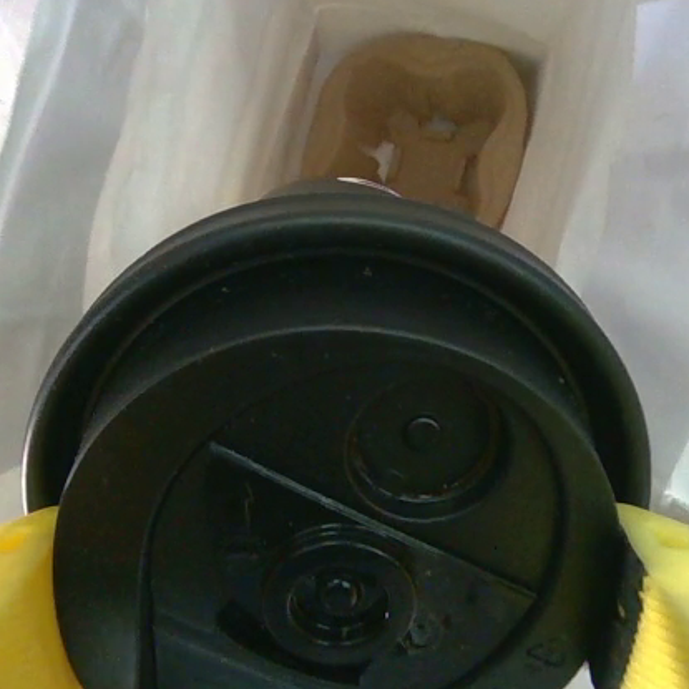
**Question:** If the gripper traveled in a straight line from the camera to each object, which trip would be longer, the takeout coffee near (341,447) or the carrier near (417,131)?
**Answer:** the carrier

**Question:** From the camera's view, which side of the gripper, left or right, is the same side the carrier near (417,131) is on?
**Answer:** right

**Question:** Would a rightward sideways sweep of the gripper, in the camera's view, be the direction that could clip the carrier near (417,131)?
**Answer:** yes

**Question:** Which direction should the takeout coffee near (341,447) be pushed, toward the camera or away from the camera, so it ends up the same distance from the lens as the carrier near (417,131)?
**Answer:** away from the camera

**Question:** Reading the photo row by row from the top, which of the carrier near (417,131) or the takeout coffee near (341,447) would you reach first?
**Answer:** the carrier

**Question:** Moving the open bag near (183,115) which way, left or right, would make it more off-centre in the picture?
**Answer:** left

